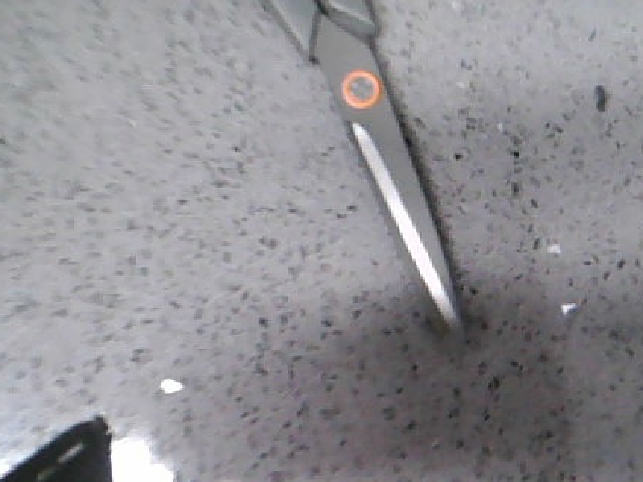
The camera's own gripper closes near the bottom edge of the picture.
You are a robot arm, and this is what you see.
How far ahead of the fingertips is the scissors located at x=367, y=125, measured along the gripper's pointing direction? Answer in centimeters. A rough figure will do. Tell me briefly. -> Roughly 11 cm ahead of the tips.
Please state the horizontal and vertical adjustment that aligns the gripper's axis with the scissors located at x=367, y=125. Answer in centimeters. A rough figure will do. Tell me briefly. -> Roughly 1 cm to the left and 4 cm up.
